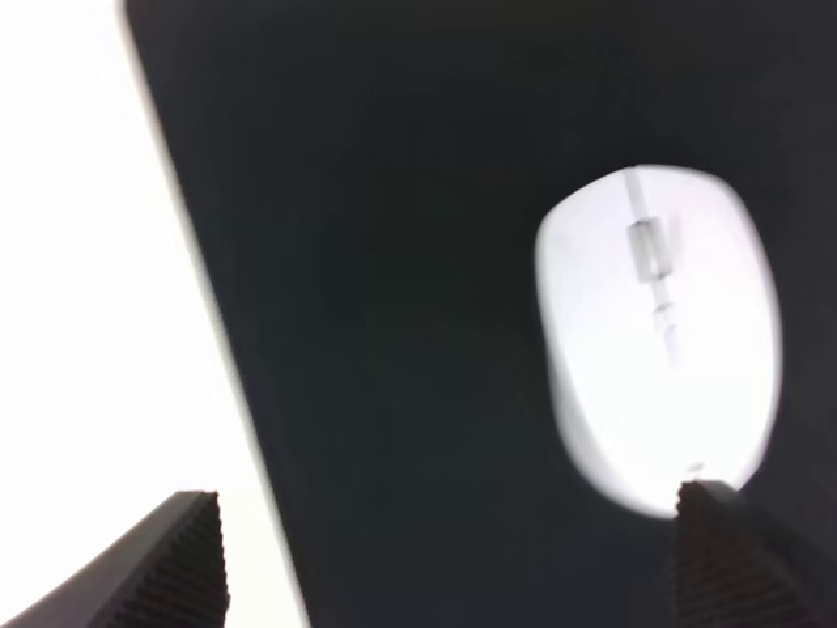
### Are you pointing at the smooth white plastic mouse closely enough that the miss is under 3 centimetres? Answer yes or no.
No

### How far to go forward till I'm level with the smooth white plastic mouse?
10.3 centimetres

